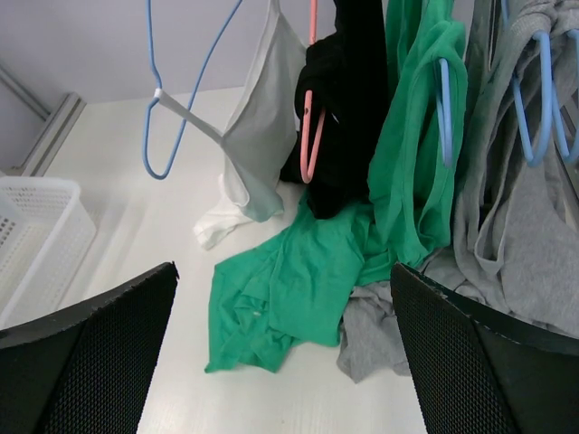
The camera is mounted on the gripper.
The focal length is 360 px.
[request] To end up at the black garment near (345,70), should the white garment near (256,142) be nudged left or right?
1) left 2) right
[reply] 2)
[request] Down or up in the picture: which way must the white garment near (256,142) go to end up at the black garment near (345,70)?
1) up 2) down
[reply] 1)
